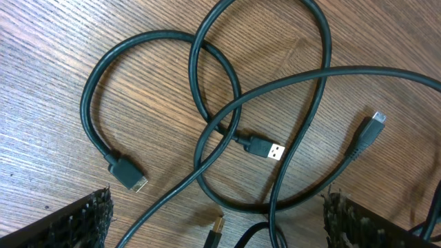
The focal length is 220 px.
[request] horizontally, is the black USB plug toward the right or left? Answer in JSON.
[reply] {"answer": "left"}
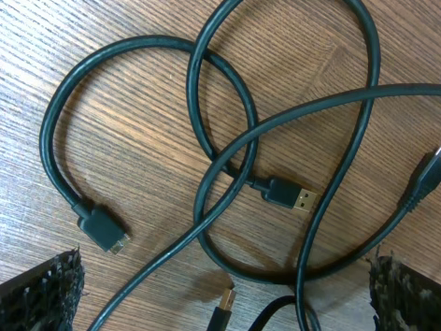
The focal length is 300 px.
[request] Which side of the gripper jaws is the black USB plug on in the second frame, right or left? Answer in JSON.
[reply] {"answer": "left"}
